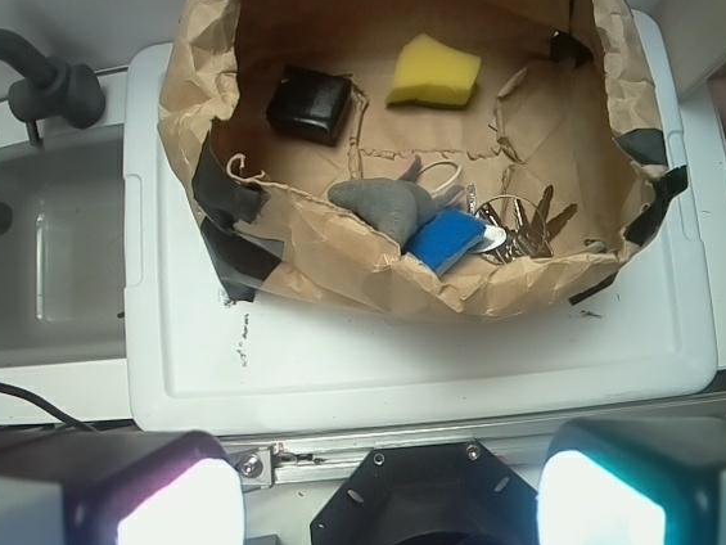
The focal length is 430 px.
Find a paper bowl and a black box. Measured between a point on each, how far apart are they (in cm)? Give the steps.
Paper bowl: at (369, 271), depth ≈ 17.9 cm
Black box: at (312, 106), depth ≈ 28.4 cm
Difference in the image plane ≈ 12.9 cm
Depth difference = 28.4 - 17.9 = 10.5 cm
Total distance = √(difference in the image plane² + depth difference²) = √(12.9² + 10.5²) = 16.6 cm
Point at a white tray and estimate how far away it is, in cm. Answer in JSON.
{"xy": [409, 360], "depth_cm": 28.9}
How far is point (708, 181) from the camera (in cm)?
29.2
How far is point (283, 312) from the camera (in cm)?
29.5
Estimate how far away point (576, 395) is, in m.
0.283
